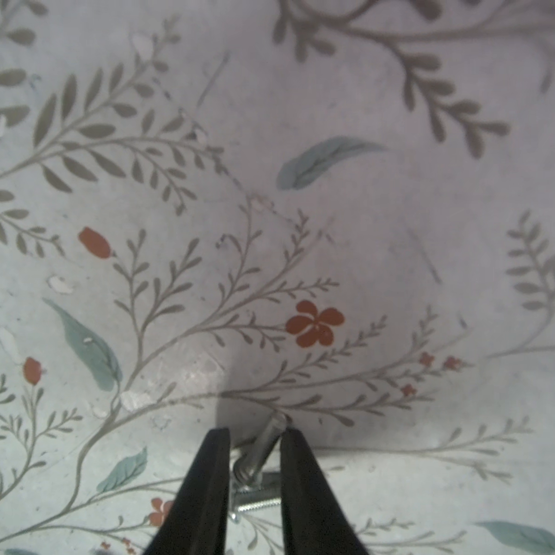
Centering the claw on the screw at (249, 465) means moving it 0.002 m to the left and 0.008 m down.
